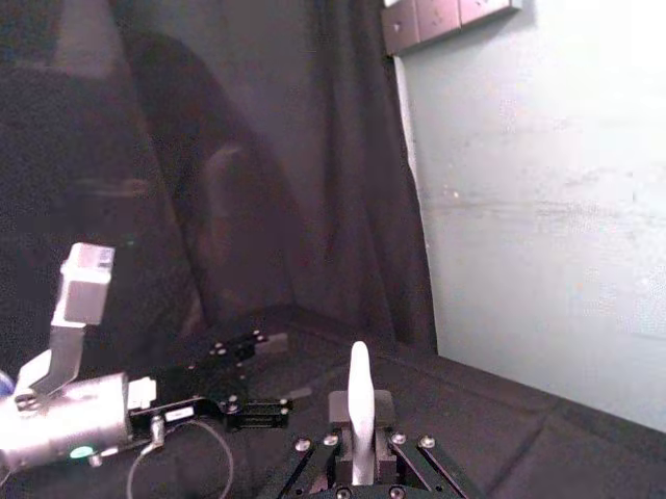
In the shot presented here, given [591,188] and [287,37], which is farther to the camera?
[287,37]

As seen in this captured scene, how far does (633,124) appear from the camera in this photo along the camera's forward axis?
58.0 cm

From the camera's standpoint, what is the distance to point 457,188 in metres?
0.83

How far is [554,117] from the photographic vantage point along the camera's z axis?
2.151 feet

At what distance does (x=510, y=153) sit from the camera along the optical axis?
72.6 cm

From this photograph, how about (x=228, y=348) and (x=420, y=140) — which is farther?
(x=420, y=140)

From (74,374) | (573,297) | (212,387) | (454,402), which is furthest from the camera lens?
(573,297)

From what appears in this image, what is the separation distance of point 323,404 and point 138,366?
388mm

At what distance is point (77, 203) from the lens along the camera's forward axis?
672 mm

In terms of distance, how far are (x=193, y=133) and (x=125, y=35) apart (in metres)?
0.18

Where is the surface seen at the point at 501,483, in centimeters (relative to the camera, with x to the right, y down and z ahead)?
(14.7, 20.5, 35.5)

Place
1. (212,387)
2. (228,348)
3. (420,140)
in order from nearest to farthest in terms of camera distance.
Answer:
(212,387) → (228,348) → (420,140)

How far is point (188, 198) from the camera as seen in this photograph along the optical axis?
76.4cm

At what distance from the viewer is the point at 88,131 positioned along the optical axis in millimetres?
660

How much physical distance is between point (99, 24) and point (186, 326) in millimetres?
540

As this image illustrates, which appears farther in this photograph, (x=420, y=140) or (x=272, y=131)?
(x=420, y=140)

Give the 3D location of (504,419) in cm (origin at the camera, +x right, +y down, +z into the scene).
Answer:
(18.0, 17.8, 42.7)

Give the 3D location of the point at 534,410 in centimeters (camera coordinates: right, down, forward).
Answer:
(21.4, 17.0, 43.1)

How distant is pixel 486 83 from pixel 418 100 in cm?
15.3

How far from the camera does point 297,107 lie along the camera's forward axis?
0.81 m

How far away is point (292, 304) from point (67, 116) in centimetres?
53.2

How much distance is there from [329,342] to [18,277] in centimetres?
51.2

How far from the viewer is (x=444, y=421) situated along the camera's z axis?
441 millimetres
